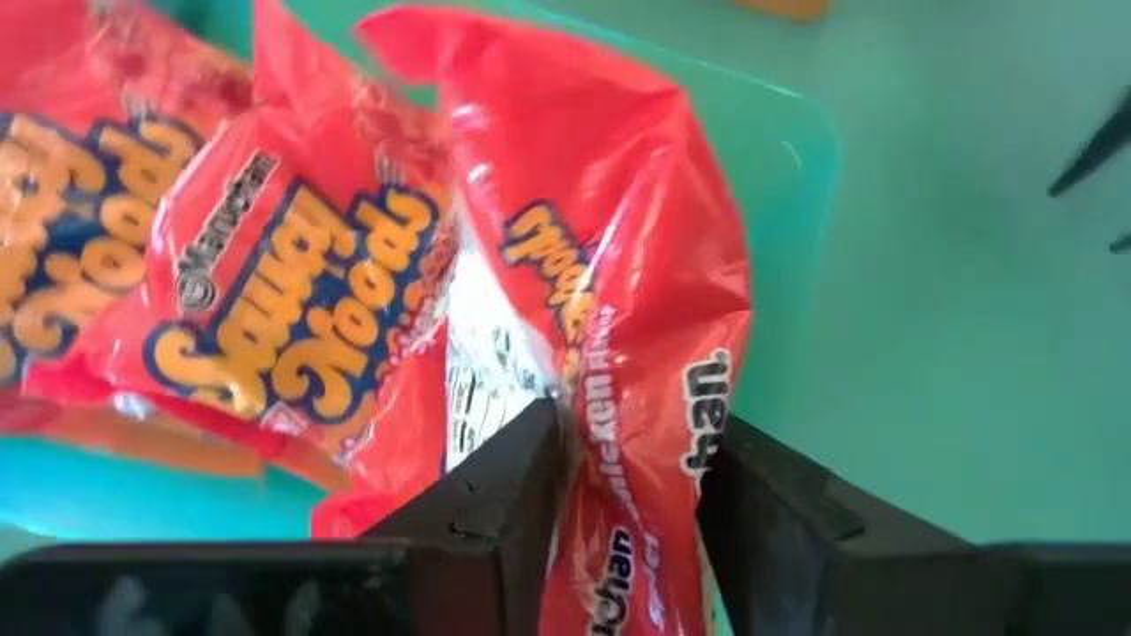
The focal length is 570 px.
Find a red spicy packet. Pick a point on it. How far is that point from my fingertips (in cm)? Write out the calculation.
Where the fingertips would meet: at (623, 424), depth ≈ 11.0 cm
Red spicy packet: at (273, 318), depth ≈ 14.9 cm
Ahead = object depth − fingertip depth = 14.9 − 11.0 = 3.9 cm
Right of the fingertips ≈ -8.8 cm
Down from the fingertips ≈ -2.1 cm
Straight-line distance = √(ahead² + right² + down²) = √(3.9² + (-8.8)² + (-2.1)²) = 9.9 cm
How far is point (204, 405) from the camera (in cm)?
14.9
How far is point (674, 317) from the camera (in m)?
0.08
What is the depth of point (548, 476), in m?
0.09
